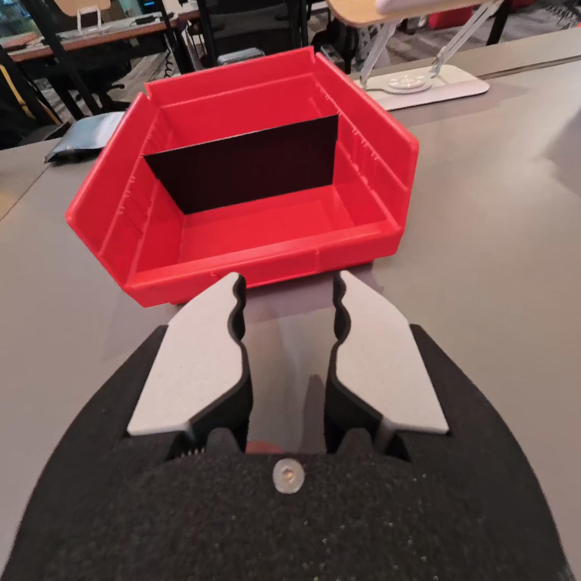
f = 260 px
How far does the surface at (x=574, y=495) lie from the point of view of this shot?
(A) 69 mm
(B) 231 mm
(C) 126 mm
C
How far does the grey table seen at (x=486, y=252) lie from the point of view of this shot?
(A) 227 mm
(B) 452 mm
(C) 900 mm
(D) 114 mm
A
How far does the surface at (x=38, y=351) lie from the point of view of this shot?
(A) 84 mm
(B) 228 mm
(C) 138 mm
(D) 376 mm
B
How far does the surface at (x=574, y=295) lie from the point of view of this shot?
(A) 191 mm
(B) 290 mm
A
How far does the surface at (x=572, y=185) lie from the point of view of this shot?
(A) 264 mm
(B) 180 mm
A
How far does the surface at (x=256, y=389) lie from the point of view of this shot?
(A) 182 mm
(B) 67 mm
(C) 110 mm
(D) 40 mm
A
